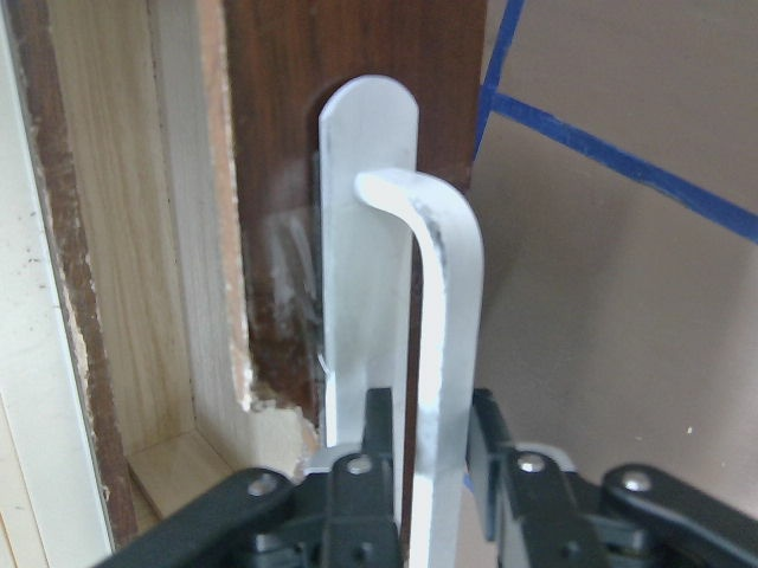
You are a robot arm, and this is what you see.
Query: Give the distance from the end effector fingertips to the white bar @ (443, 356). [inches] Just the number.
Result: 1.6
